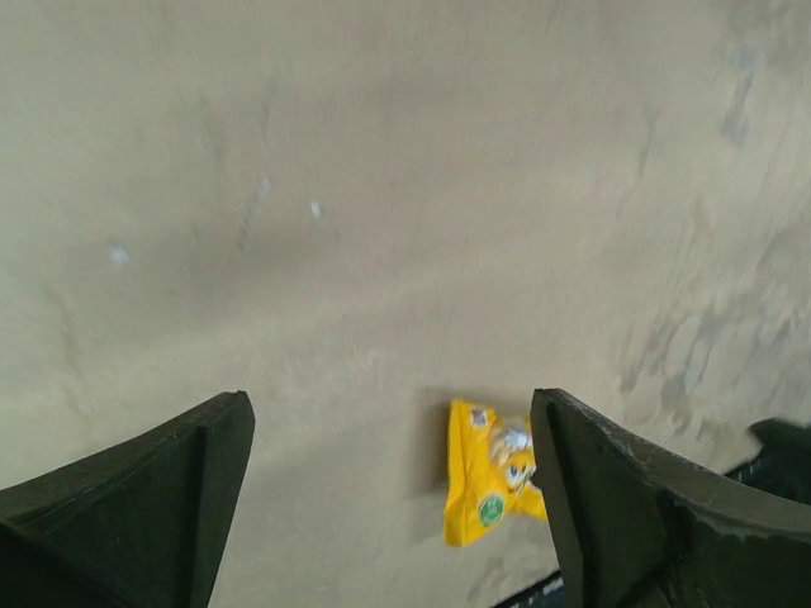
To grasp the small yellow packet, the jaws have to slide right.
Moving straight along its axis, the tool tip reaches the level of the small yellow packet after four centimetres.
